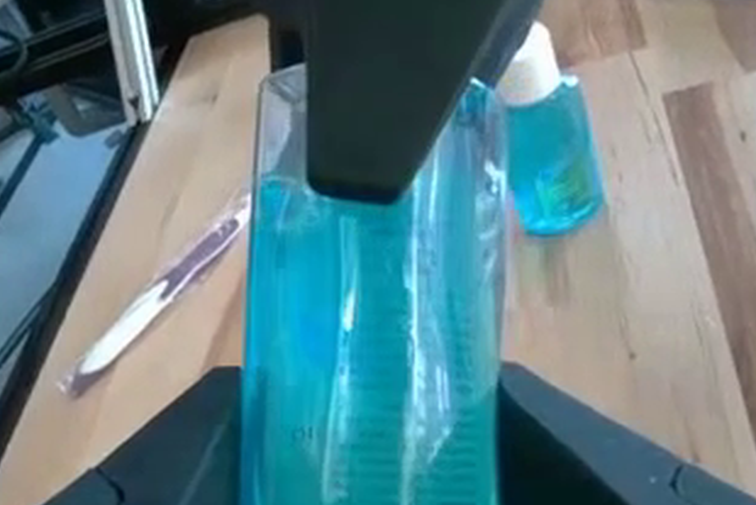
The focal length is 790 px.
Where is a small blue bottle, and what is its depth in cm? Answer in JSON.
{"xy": [554, 169], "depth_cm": 29.5}
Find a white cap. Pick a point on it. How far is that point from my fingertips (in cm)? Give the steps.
Where the fingertips would meet: at (373, 391), depth ≈ 10.9 cm
White cap: at (532, 76), depth ≈ 26.7 cm
Forward = object depth - fingertip depth = 26.7 - 10.9 = 15.8 cm
Right of the fingertips ≈ 7.0 cm
Down from the fingertips ≈ -8.0 cm
Straight-line distance = sqrt(forward^2 + right^2 + down^2) = sqrt(15.8^2 + 7.0^2 + (-8.0)^2) = 19.0 cm
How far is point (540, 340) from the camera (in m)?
0.29
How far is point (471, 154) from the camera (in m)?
0.09
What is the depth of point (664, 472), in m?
0.07
